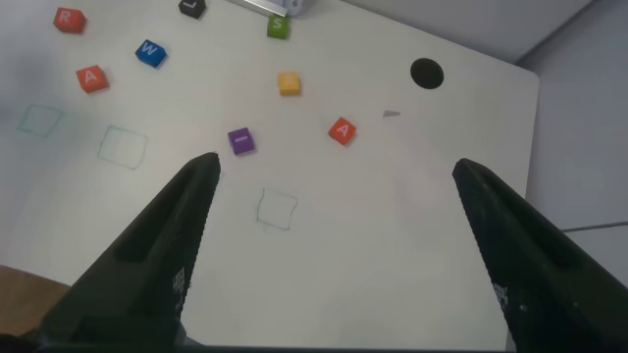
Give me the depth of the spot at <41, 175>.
about 415 millimeters
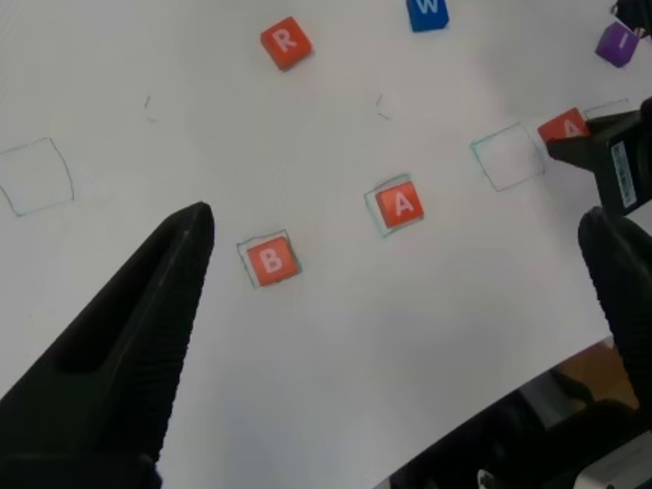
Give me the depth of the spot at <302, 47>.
about 388 millimeters
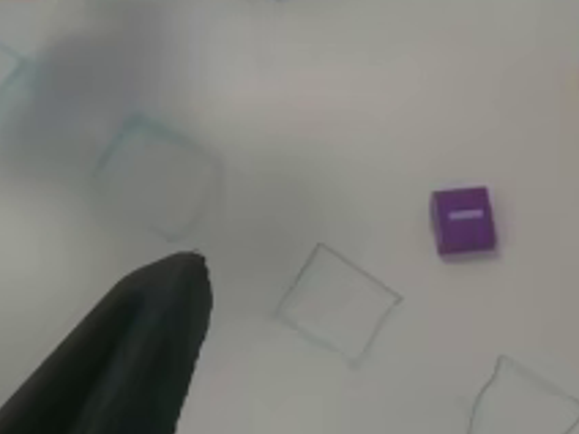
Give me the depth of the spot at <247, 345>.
about 450 millimeters
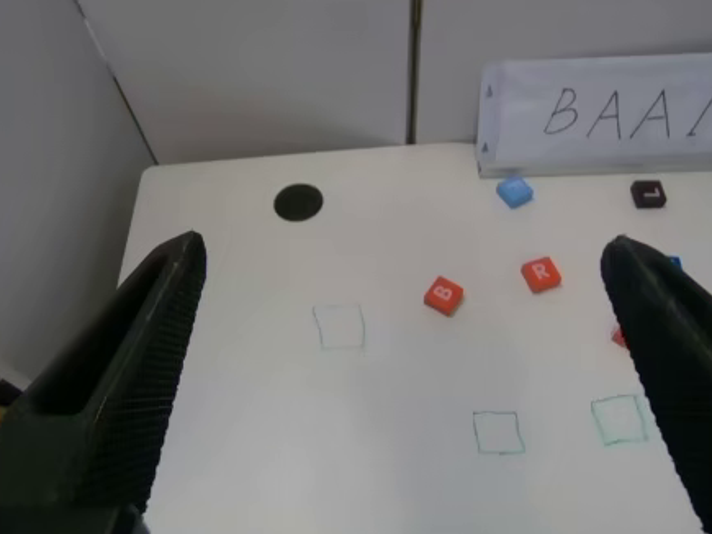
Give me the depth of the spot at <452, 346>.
about 522 millimeters
